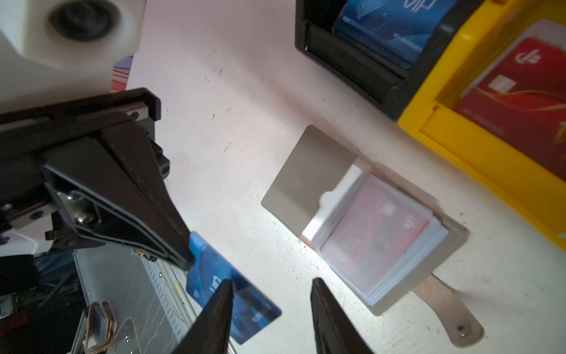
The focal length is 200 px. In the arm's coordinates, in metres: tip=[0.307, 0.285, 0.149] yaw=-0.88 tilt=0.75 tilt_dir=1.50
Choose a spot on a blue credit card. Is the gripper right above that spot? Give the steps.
Blue credit card: at (254, 311)
Spot straight below the gripper: (339, 232)
Error right in the image ≈ -0.009 m
Error up in the image ≈ -0.012 m
Image right, in the arm's axes = (cos(yaw), sin(yaw)) = (cos(-0.88), sin(-0.88)) = (0.637, -0.771)
Image up, in the arm's axes = (-sin(yaw), cos(yaw)) = (0.771, 0.637)
Move = error right * image right + error up * image up = -0.009 * (0.637, -0.771) + (-0.012) * (0.771, 0.637) = (-0.015, -0.001) m
Target = tip + move = (0.307, 0.285) + (-0.015, -0.001) = (0.292, 0.284) m
Distance to move = sqrt((-0.015)^2 + (-0.001)^2) = 0.015 m
Lined up (within 0.02 m)? 0.015 < 0.02, so yes
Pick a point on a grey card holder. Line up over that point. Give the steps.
Grey card holder: at (319, 161)
Spot straight below the gripper: (339, 232)
Error right in the image ≈ -0.019 m
Error up in the image ≈ 0.068 m
Image right, in the arm's axes = (cos(yaw), sin(yaw)) = (cos(-0.88), sin(-0.88)) = (0.637, -0.771)
Image up, in the arm's axes = (-sin(yaw), cos(yaw)) = (0.771, 0.637)
Move = error right * image right + error up * image up = -0.019 * (0.637, -0.771) + 0.068 * (0.771, 0.637) = (0.040, 0.058) m
Target = tip + move = (0.307, 0.285) + (0.040, 0.058) = (0.347, 0.343) m
Distance to move = sqrt(0.040^2 + 0.058^2) = 0.070 m
Lined up before the move (within 0.02 m)? 0.070 >= 0.02, so no
